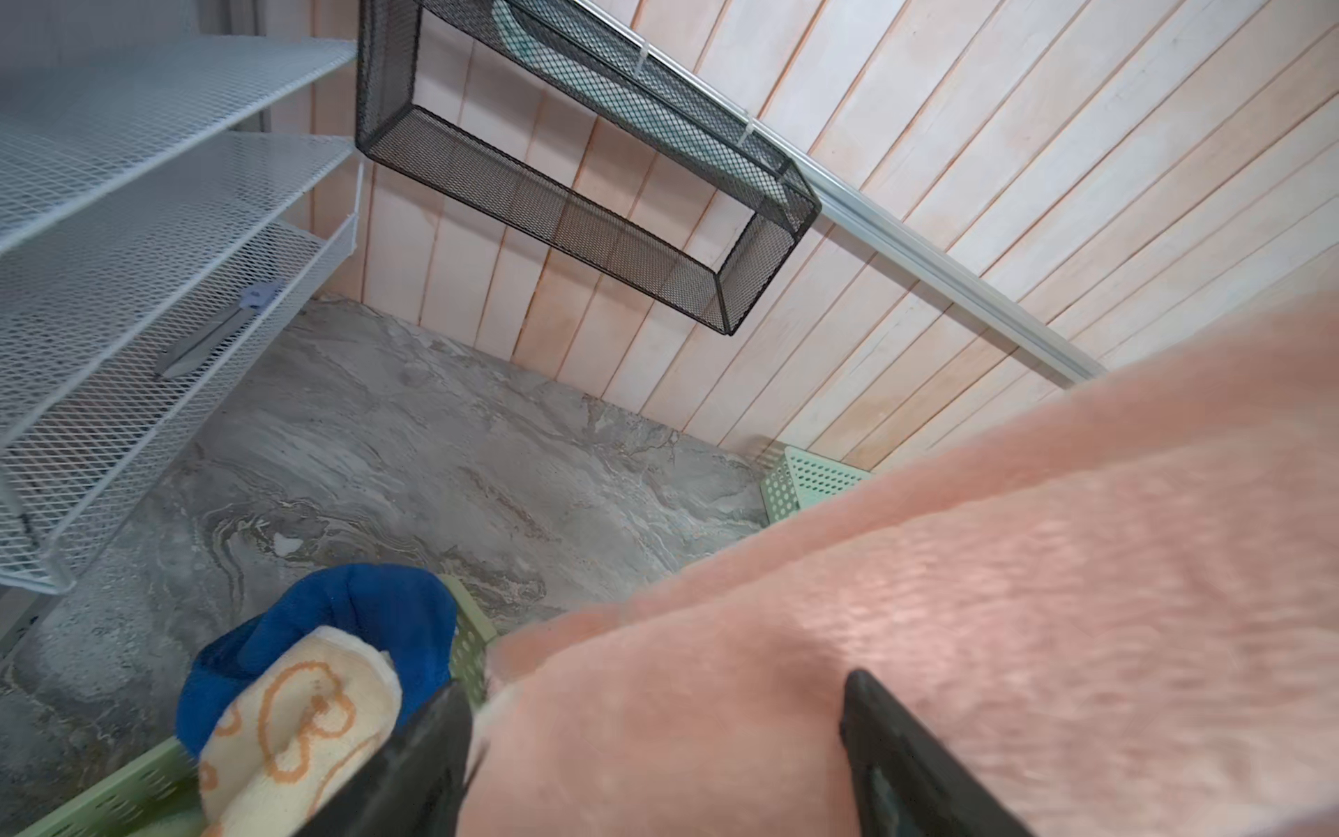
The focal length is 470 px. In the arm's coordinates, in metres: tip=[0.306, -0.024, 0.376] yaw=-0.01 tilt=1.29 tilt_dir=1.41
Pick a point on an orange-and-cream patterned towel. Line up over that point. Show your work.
Orange-and-cream patterned towel: pixel (309, 722)
Spot straight below the gripper: below the picture
Gap right in the picture ≈ -0.080 m
Gap up in the picture ≈ 0.039 m
Picture right, in the arm's axes = (cos(yaw), sin(yaw)) = (cos(-0.01), sin(-0.01)) = (1.000, -0.010)
Picture up, in the arm's axes = (-sin(yaw), cos(yaw)) = (0.010, 1.000)
Move = gap right × picture right + gap up × picture up = -0.080 × (1.000, -0.010) + 0.039 × (0.010, 1.000) = (-0.080, 0.040) m
New position = tip + move = (0.306, -0.024) + (-0.080, 0.040) = (0.226, 0.016) m
Distance to move = √((-0.080)² + 0.040²) = 0.089 m
Lined up before moving (within 0.02 m)? 0.089 ≥ 0.02, so no
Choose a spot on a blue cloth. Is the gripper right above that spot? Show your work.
Blue cloth: pixel (388, 602)
Spot straight below the gripper: below the picture
Gap right in the picture ≈ -0.070 m
Gap up in the picture ≈ 0.123 m
Picture right, in the arm's axes = (cos(yaw), sin(yaw)) = (cos(-0.01), sin(-0.01)) = (1.000, -0.010)
Picture up, in the arm's axes = (-sin(yaw), cos(yaw)) = (0.010, 1.000)
Move = gap right × picture right + gap up × picture up = -0.070 × (1.000, -0.010) + 0.123 × (0.010, 1.000) = (-0.069, 0.124) m
New position = tip + move = (0.306, -0.024) + (-0.069, 0.124) = (0.237, 0.100) m
Distance to move = √((-0.069)² + 0.124²) = 0.142 m
Lined up (within 0.02 m)? 0.142 ≥ 0.02, so no
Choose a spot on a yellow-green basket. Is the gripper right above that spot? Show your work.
Yellow-green basket: pixel (146, 800)
Spot straight below the gripper: below the picture
Gap right in the picture ≈ -0.151 m
Gap up in the picture ≈ 0.019 m
Picture right, in the arm's axes = (cos(yaw), sin(yaw)) = (cos(-0.01), sin(-0.01)) = (1.000, -0.010)
Picture up, in the arm's axes = (-sin(yaw), cos(yaw)) = (0.010, 1.000)
Move = gap right × picture right + gap up × picture up = -0.151 × (1.000, -0.010) + 0.019 × (0.010, 1.000) = (-0.151, 0.021) m
New position = tip + move = (0.306, -0.024) + (-0.151, 0.021) = (0.155, -0.003) m
Distance to move = √((-0.151)² + 0.021²) = 0.152 m
Lined up (within 0.02 m)? 0.152 ≥ 0.02, so no
